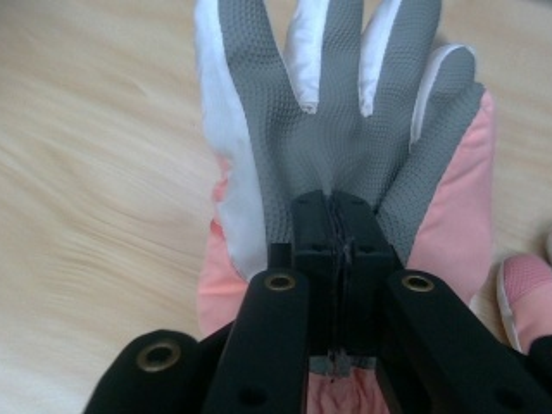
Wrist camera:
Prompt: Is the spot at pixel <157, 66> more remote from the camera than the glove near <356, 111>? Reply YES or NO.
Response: YES.

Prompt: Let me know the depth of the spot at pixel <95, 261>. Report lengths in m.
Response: Around 0.191 metres.

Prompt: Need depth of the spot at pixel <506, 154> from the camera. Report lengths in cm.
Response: Around 20.7 centimetres.

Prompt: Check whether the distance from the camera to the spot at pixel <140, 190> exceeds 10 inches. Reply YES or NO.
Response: NO.

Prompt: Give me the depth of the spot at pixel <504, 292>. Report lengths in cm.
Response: Around 16.6 centimetres.

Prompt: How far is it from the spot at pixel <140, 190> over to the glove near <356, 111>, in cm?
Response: Around 13.0 centimetres.

